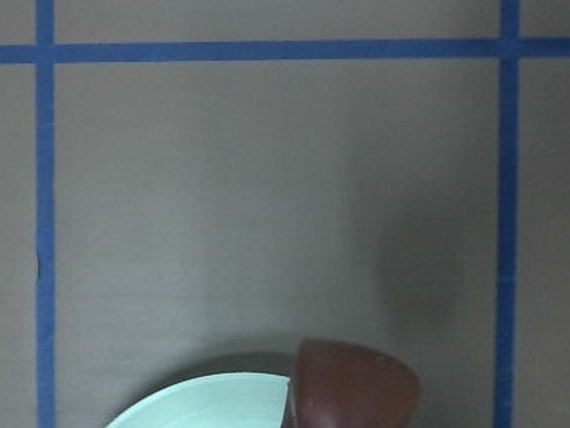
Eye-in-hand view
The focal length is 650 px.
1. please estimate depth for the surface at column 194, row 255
In this image, the depth of the surface at column 194, row 255 is roughly 34.5 cm.
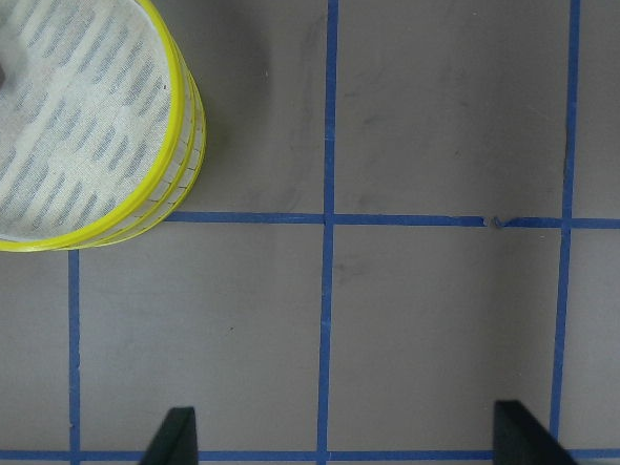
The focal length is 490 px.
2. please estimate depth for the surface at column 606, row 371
In this image, the depth of the surface at column 606, row 371 is roughly 49.5 cm.
